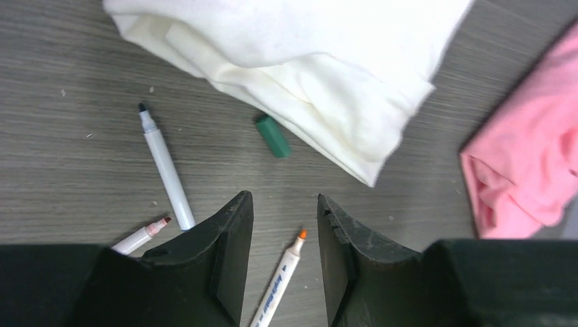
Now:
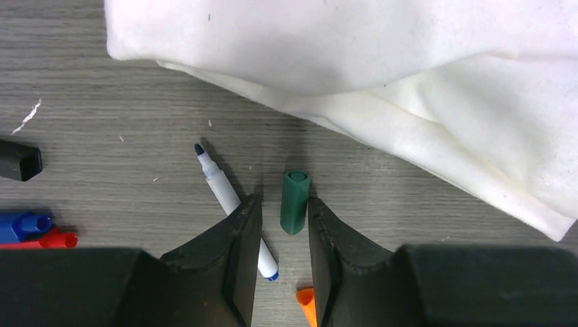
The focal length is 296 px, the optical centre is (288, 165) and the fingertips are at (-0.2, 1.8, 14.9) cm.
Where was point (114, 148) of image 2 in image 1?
[52, 101]
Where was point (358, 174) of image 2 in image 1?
[258, 140]
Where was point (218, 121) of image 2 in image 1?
[159, 89]
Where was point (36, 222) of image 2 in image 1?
out of view
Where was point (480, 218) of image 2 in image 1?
[332, 177]
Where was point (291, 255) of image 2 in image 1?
[205, 212]
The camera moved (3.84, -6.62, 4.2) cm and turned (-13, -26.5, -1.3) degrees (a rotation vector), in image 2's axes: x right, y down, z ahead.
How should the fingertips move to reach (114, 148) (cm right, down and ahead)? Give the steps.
Same point in image 1: (52, 101)
Lens distortion: small
Without the rotation = (52, 101) rotated by (13, 26.5, 1.3) degrees = (219, 44)
Parallax in x = 219 - 114 = 105 px
Pixels from centre = 219 - 288 = -69 px
Depth = (focal length * move right - pixels from centre * move ahead) / parallax = (296 * 3.84 - (-69) * 4.2) / 105 = (1136.64 - (-289.8)) / 105 = 1426.44 / 105 = 13.6 cm
Right of the camera = (x - centre x) * depth / focal length = (114 - 288) * 13.6 / 296 = -8.0 cm
Down from the camera = (y - centre y) * depth / focal length = (148 - 165) * 13.6 / 296 = -0.8 cm
Offset = (right, down, depth) - fingertips = (-8.0, -0.8, 13.6) - (-0.2, 1.8, 14.9) = (-7.8, -2.6, -1.3) cm
Between the fingers? no
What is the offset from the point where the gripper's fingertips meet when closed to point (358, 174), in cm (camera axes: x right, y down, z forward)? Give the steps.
Same point in image 1: (258, 140)
Lens distortion: small
Without the rotation = (258, 140) rotated by (13, 26.5, 1.3) degrees = (404, 65)
Parallax in y = 65 - 174 = -109 px
Pixels from centre = 65 - 165 = -100 px
Depth = (focal length * move down - pixels from centre * move ahead) / parallax = (296 * (-6.62) - (-100) * 4.2) / (-109) = (-1959.52 - (-420)) / (-109) = -1539.52 / (-109) = 14.1 cm
Right of the camera = (x - centre x) * depth / focal length = (358 - 288) * 14.1 / 296 = 3.3 cm
Down from the camera = (y - centre y) * depth / focal length = (174 - 165) * 14.1 / 296 = 0.4 cm
Offset = (right, down, depth) - fingertips = (3.3, 0.4, 14.1) - (-0.2, 1.8, 14.9) = (3.5, -1.4, -0.8) cm
Between the fingers? maybe
